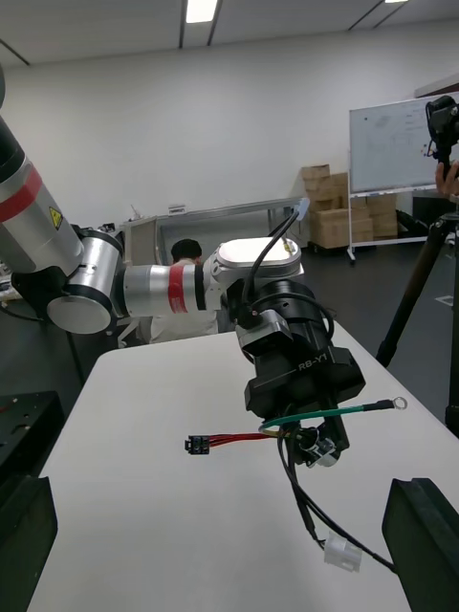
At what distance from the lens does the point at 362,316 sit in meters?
3.12

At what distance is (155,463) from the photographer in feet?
2.18

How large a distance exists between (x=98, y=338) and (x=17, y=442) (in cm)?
152.2

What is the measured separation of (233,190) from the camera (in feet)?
15.57

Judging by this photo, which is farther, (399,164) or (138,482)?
(399,164)

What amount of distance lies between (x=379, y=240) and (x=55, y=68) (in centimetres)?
432.9

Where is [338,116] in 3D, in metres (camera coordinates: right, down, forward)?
(1.418, -2.380, 4.647)

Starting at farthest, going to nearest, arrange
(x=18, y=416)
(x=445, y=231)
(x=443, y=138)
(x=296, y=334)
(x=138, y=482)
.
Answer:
(x=18, y=416) → (x=445, y=231) → (x=443, y=138) → (x=138, y=482) → (x=296, y=334)

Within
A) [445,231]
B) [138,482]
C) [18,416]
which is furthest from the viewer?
[18,416]

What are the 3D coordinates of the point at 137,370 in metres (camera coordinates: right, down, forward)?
(-0.234, 0.171, 1.013)

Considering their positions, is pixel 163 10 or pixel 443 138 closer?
pixel 443 138

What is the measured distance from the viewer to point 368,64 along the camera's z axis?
452.4cm

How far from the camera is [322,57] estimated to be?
4.45 m

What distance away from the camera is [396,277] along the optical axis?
155.23 inches

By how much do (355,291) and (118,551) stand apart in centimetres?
357.0

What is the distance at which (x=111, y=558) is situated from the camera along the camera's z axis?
0.50 m

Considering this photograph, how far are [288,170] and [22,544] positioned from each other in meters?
5.06

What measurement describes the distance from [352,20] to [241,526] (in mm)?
5282

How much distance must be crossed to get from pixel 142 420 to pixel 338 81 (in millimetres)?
5040

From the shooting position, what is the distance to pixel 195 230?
490.9 cm

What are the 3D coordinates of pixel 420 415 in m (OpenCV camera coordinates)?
(0.364, 0.202, 0.693)

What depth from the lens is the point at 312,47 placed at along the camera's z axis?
440.3cm

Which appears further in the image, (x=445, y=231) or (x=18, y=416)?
(x=18, y=416)
